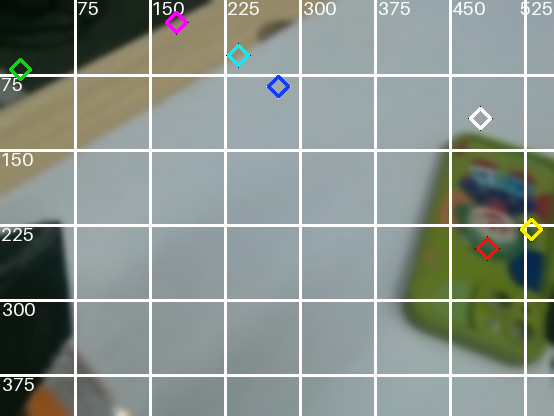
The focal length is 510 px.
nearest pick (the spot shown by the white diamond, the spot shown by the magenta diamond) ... the spot shown by the white diamond
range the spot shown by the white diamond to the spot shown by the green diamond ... 136.2 centimetres
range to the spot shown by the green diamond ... 138.1 centimetres
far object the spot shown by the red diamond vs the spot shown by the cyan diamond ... the spot shown by the cyan diamond
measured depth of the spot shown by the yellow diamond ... 30.7 centimetres
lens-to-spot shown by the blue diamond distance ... 38.6 centimetres
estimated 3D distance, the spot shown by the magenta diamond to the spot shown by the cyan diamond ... 7.3 centimetres
